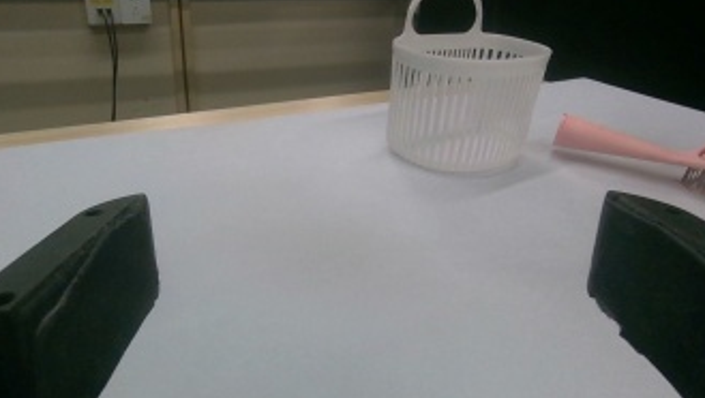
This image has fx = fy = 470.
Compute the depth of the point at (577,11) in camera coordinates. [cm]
Approximately 133.1 centimeters.

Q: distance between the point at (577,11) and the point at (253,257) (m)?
Roughly 1.391 meters.

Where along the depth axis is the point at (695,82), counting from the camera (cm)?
Somewhere near 104.9 centimeters.

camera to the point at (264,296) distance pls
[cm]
Approximately 23.9 centimeters.

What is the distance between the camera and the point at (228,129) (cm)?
Somewhere near 42.1 centimeters.

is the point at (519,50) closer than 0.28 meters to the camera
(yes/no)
No.

